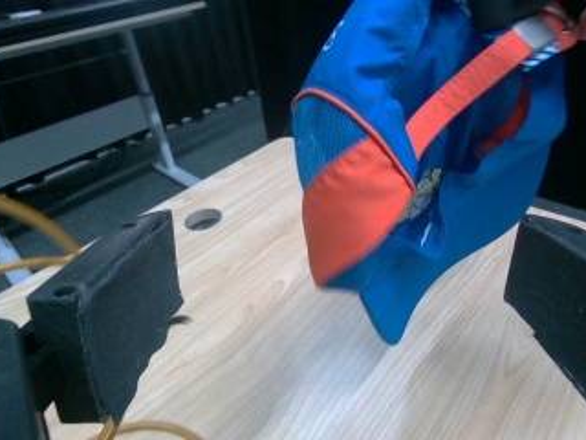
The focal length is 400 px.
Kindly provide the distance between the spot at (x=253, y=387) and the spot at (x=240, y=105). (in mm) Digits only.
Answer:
2517
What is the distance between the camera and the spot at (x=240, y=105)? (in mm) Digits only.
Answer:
2657
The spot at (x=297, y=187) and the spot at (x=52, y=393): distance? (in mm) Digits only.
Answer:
515
